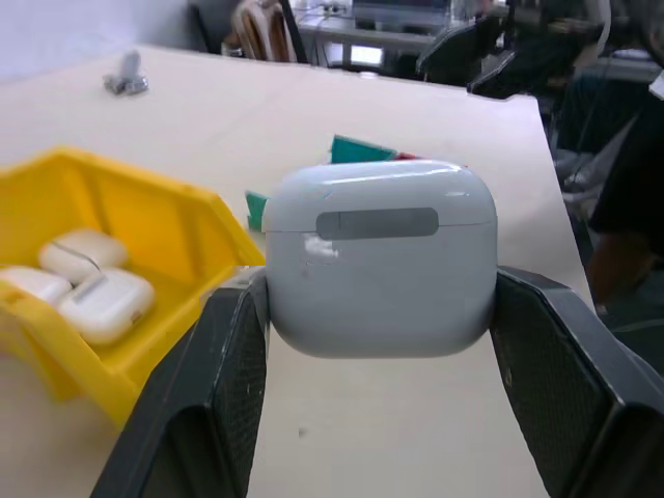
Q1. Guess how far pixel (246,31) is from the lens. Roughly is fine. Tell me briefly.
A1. Looking through the camera, pixel (246,31) is about 105 centimeters away.

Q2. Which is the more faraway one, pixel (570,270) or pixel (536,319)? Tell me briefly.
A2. Of pixel (570,270) and pixel (536,319), the more remote from the camera is pixel (570,270).

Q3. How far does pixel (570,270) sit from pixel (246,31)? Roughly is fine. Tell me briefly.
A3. Going straight from pixel (246,31) to pixel (570,270) covers 101 centimeters.

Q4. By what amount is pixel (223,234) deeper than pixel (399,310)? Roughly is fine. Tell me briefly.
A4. Relative to pixel (399,310), pixel (223,234) is further back by 15 centimeters.

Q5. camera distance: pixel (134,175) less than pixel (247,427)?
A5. No.

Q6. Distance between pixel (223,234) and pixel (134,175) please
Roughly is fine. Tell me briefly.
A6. The distance of pixel (223,234) from pixel (134,175) is about 8 centimeters.

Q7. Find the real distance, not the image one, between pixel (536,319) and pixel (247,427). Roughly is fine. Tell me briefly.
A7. Pixel (536,319) and pixel (247,427) are 6 centimeters apart.

